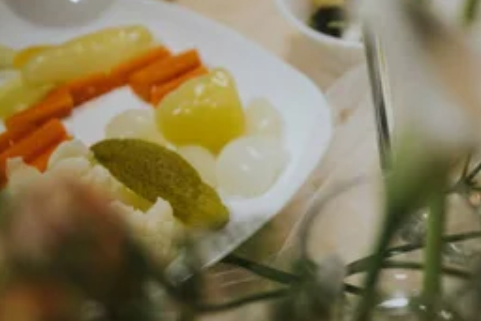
Q1. distance from the sliced carrot located at (29,147) to the pickled vegetable located at (162,181)? Measure in cm.
A1. 8.5 cm

Q2. Tell which is farther away: the spot at pixel (461,320) or the sliced carrot located at (29,147).
A2. the sliced carrot located at (29,147)

Q3. How far back from the lens is the pickled vegetable located at (162,181)? Measure in cm.
A3. 65.1 cm

